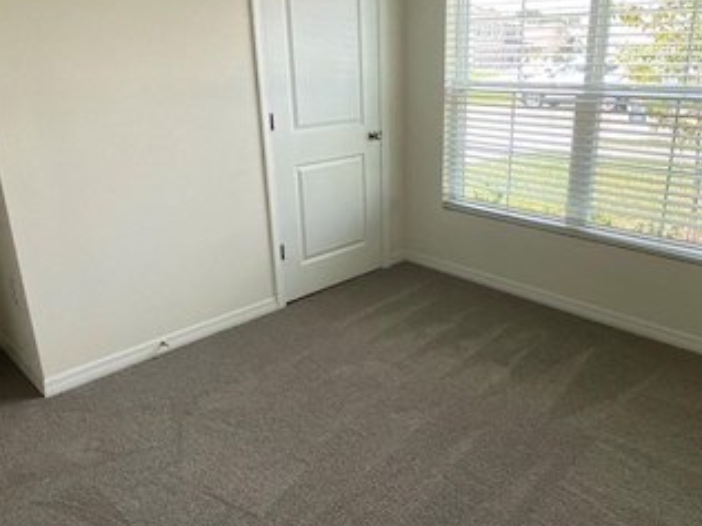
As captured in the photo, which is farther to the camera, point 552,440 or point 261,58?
point 261,58

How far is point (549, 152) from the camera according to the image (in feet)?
10.0

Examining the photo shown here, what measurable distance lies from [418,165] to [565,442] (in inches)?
81.9

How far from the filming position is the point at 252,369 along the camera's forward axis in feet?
9.22

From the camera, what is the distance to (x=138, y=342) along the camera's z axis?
2.93 m

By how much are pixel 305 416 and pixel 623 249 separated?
5.74ft

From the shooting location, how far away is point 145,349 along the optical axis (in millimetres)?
2953

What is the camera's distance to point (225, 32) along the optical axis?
2.81 metres

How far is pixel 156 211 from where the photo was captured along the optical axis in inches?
111

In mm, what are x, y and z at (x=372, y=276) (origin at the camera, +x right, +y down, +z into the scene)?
(162, 76, 3838)

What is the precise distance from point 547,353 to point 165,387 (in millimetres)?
1759

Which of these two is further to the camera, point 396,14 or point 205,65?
point 396,14

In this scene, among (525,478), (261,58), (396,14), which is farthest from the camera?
(396,14)

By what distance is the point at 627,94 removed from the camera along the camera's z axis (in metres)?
2.65

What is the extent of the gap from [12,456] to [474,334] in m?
2.03

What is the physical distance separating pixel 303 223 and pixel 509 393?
155 centimetres

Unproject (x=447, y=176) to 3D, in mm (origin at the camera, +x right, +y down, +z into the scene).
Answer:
(625, -550, 3633)

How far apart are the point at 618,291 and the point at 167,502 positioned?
2272 mm

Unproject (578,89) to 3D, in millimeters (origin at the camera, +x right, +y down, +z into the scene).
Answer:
(1156, -874, 2838)

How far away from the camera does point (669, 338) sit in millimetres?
2798

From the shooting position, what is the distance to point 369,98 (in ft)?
11.5

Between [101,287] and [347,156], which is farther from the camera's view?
[347,156]

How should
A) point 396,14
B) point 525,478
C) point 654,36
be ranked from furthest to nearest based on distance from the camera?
point 396,14, point 654,36, point 525,478
